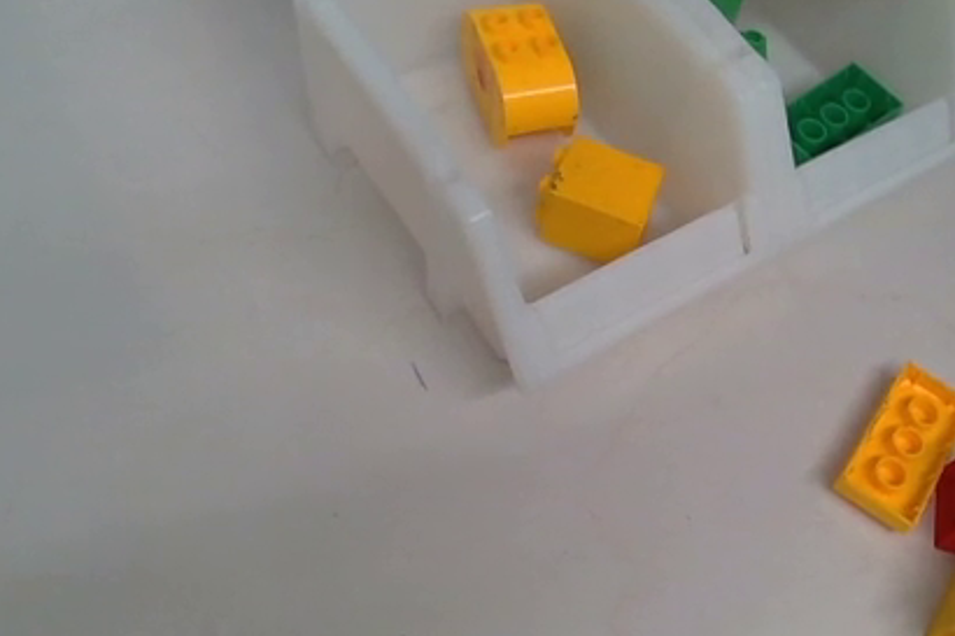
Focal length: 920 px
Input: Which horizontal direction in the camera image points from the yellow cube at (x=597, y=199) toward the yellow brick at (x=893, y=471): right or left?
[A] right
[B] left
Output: A
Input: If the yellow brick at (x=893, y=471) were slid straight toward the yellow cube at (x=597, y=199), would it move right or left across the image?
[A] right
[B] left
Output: B
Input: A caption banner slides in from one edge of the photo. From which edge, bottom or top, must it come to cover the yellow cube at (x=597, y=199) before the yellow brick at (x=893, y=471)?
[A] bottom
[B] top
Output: B
